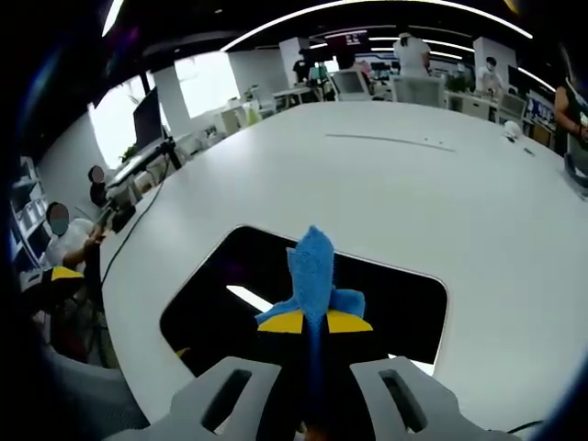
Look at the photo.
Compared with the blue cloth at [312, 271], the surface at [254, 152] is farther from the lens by 0.32m.
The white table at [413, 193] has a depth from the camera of 0.22m.
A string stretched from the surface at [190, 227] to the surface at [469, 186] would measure 0.42m.
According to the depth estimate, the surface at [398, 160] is 0.28m from the camera.
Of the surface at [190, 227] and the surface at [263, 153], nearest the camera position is the surface at [190, 227].
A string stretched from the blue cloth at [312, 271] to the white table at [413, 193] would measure 0.18m.
